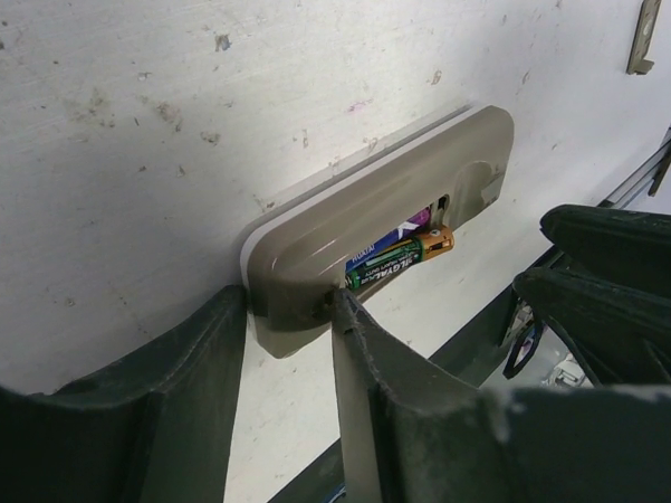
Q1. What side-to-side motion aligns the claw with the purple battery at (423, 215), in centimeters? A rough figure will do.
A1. 5 to the right

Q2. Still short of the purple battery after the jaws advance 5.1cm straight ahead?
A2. No

